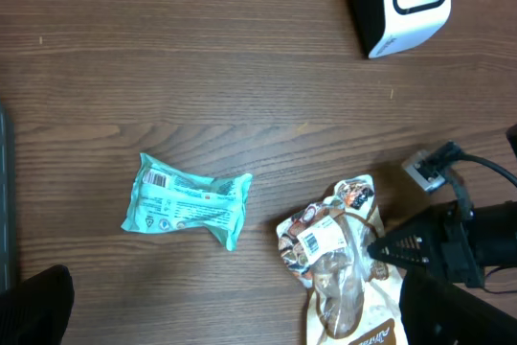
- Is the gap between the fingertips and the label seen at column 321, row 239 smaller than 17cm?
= no
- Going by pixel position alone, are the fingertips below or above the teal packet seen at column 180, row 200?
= below
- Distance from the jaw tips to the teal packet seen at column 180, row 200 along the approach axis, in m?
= 0.210
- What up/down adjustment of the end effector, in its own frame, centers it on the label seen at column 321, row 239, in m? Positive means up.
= -0.149
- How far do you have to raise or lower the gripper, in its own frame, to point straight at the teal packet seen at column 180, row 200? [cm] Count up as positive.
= -9.7
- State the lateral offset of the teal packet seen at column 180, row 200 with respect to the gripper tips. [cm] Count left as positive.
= +5.4
